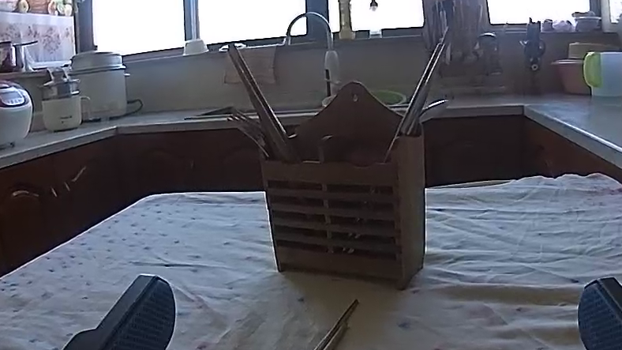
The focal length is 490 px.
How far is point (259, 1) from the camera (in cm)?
224.7
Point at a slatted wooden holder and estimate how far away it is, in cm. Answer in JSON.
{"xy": [339, 217], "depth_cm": 44.6}
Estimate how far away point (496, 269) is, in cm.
44.6
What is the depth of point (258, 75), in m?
2.07
